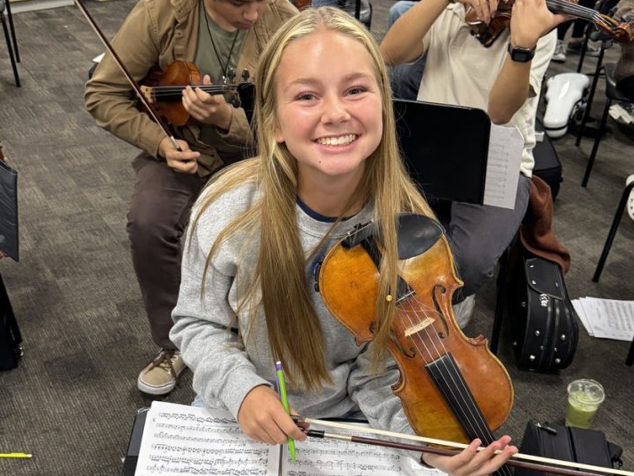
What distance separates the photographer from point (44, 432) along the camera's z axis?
2139mm

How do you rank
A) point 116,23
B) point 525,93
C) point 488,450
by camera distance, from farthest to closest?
point 116,23 > point 525,93 > point 488,450

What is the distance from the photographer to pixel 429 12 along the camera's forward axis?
2.18 m

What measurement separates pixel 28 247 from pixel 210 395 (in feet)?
6.16

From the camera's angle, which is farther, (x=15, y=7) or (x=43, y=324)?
(x=15, y=7)

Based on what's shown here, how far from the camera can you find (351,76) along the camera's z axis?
1.30 metres

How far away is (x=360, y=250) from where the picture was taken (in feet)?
4.38

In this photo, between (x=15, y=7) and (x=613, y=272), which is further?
(x=15, y=7)

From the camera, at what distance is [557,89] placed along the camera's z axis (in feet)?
13.4

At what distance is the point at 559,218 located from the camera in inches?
132

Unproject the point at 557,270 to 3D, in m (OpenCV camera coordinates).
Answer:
(0.80, 0.11, 2.46)

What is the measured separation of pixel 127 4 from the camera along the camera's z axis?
6.10m

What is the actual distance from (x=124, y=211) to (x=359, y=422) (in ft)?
6.74

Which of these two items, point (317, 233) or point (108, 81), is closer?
point (317, 233)

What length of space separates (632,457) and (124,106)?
184 centimetres

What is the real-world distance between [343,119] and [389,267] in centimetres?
27

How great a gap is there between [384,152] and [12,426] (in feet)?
4.77

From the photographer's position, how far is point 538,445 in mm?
1836

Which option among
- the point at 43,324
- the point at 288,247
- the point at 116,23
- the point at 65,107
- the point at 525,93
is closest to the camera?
the point at 288,247

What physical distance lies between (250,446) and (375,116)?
2.09 feet

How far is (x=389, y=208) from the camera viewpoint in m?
1.39

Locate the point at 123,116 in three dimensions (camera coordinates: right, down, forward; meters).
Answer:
(-0.59, -0.37, 2.30)

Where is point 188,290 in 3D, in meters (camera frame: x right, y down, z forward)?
(-0.25, 0.10, 1.46)
